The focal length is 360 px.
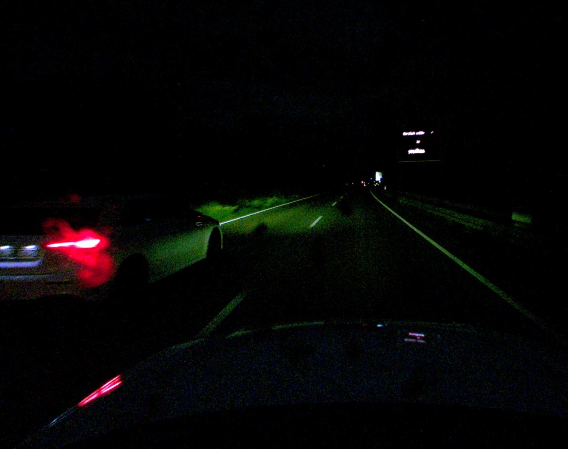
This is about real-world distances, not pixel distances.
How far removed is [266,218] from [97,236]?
1195cm

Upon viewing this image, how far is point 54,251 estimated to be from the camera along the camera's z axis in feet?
13.0

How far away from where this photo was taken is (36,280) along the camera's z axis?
3720mm

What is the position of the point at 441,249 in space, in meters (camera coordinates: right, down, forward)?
(3.48, 0.58, 7.74)

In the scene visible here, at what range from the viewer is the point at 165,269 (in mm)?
5934

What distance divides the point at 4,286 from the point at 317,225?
33.7 ft

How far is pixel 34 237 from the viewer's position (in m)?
3.88

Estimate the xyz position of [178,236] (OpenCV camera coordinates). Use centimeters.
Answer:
(-160, 17, 616)

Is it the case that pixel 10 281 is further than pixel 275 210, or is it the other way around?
pixel 275 210

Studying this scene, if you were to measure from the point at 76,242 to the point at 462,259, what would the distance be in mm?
6173

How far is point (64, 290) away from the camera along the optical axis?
402cm

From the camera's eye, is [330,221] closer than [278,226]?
No

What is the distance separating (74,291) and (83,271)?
8.7 inches

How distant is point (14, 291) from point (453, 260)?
20.5 ft

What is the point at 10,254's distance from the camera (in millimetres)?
3669

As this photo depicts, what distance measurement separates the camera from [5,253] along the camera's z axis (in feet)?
12.0

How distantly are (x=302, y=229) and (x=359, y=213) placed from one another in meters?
5.97

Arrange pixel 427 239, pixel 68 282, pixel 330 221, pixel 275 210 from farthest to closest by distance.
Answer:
1. pixel 275 210
2. pixel 330 221
3. pixel 427 239
4. pixel 68 282

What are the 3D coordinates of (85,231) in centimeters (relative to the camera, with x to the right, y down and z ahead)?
(-207, 5, 437)

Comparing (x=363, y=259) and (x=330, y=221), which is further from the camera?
(x=330, y=221)

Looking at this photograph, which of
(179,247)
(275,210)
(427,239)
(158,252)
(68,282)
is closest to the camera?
(68,282)

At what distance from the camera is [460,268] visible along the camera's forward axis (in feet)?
19.8

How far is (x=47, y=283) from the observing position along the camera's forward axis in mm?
3806
